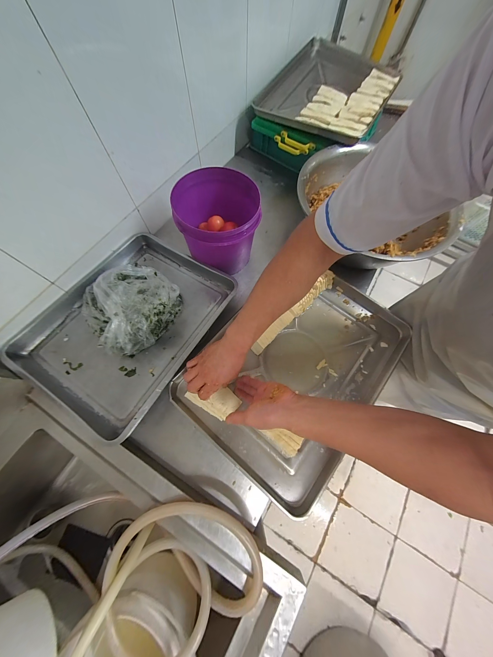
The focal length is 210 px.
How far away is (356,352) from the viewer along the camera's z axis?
597mm

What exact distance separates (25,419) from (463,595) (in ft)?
6.166

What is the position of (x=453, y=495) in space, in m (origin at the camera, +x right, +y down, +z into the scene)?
(0.245, 0.198, 0.248)

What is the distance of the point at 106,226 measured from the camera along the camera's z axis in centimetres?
58.1

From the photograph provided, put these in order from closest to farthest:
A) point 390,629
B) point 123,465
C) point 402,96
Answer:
point 123,465
point 390,629
point 402,96

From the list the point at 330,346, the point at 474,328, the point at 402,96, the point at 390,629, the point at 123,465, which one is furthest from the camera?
the point at 402,96

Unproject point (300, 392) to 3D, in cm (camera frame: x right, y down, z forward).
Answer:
(14.2, 16.9, 55.8)

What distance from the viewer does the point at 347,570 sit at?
0.995m

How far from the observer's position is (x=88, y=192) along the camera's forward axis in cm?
51.3

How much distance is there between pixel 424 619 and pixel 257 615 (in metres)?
1.195

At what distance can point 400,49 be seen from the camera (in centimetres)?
152.3

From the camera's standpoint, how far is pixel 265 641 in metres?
0.377

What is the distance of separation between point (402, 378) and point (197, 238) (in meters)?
0.761

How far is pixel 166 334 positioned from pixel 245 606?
0.568m

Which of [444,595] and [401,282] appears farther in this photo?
[401,282]

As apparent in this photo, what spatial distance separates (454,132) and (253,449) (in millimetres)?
587

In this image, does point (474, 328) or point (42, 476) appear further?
point (42, 476)

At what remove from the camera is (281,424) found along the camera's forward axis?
1.204ft

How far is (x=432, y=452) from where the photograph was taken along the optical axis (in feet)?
0.867

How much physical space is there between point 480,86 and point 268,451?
0.608m

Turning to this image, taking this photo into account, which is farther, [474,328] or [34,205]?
[34,205]

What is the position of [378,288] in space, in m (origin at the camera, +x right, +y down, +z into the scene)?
(1.005, -0.308, 1.603)

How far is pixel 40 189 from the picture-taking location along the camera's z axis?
1.481 ft
